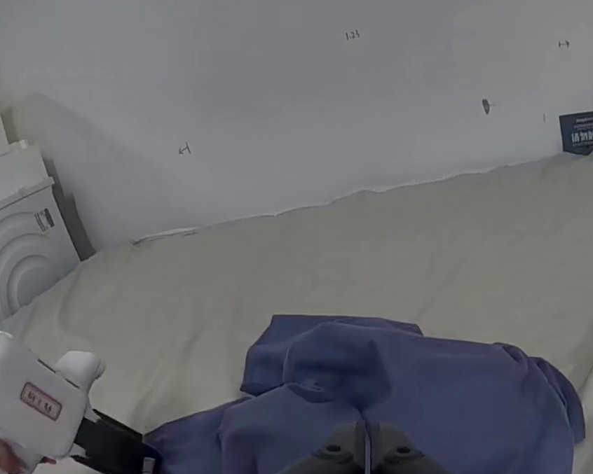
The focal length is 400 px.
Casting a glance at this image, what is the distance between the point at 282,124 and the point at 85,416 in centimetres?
106.1

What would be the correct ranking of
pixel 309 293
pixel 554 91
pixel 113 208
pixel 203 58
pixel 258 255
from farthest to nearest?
pixel 113 208
pixel 203 58
pixel 554 91
pixel 258 255
pixel 309 293

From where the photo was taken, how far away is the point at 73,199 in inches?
61.71

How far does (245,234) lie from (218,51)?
618 mm

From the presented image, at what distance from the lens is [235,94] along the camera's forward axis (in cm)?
122.0

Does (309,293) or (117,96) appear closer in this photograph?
(309,293)

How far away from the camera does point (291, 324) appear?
20.18 inches

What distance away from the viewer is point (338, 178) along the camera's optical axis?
1.226 m

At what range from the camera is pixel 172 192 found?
1410mm

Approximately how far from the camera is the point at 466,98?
40.67 inches

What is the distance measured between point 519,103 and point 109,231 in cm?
157.5

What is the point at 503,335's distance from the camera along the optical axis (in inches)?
14.76

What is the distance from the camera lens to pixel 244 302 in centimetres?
64.9

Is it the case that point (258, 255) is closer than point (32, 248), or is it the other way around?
point (258, 255)

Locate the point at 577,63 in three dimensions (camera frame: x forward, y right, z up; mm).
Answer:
(890, 793, 528)

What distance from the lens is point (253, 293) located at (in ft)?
2.210

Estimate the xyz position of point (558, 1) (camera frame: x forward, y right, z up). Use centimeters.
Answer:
(84.4, 71.6, 70.1)

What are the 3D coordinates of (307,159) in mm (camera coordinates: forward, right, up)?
(1232, 30, 241)

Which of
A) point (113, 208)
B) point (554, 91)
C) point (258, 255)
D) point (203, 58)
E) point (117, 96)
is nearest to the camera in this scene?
point (258, 255)

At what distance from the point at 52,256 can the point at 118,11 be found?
0.920 meters

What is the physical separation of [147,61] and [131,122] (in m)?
0.230

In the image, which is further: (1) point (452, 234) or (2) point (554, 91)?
(2) point (554, 91)

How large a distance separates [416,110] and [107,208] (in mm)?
1225
